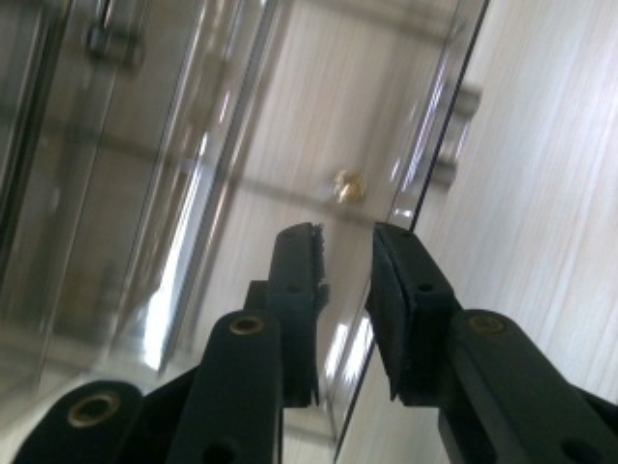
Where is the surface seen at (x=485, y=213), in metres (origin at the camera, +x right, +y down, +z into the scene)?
(0.068, -0.007, 0.162)

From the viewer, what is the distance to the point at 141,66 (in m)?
0.152

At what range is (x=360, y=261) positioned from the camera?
161 mm

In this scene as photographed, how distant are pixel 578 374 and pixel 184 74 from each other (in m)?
0.193

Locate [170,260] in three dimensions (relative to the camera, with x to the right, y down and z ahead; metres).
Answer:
(-0.053, 0.011, 0.159)

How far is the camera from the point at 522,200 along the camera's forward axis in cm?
16.2

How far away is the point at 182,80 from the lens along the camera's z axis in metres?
0.152

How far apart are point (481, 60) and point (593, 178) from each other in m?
0.063

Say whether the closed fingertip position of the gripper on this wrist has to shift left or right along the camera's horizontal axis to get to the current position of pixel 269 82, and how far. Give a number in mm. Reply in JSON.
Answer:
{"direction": "left", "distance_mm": 23}

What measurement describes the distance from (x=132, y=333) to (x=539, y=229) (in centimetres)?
16.3

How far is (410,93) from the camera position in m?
0.157

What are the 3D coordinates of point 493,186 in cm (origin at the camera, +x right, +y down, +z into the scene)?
(7.1, -1.7, 16.1)

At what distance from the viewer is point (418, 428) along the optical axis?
16.7 cm

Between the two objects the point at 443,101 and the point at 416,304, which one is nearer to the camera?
the point at 416,304

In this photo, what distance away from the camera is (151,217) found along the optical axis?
15.7 centimetres

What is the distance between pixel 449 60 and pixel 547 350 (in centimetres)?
12.0

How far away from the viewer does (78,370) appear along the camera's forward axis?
16.2 centimetres

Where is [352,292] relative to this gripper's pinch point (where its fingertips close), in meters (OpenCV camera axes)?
(0.009, 0.016, 0.048)

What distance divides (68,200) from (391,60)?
0.130 metres

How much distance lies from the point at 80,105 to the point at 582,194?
0.621 ft

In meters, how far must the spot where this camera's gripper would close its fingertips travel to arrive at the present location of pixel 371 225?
0.050

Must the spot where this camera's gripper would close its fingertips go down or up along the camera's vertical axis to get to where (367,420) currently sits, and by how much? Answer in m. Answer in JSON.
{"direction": "down", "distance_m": 0.067}

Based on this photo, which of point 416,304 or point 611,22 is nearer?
point 416,304

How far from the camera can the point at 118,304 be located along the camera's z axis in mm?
159

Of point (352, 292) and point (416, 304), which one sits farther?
point (352, 292)
